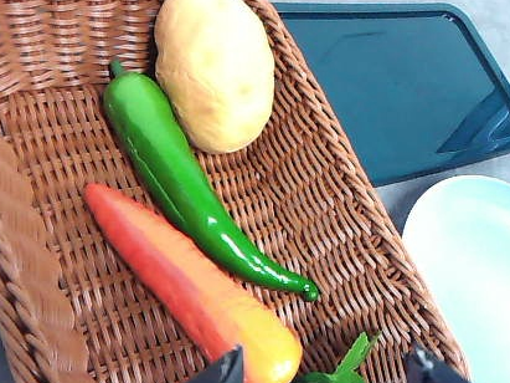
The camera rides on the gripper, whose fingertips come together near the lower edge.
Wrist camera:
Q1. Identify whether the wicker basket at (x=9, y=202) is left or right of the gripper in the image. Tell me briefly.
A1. Confirmed: left.

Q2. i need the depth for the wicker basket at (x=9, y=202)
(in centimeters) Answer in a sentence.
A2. That's 24.5 cm.

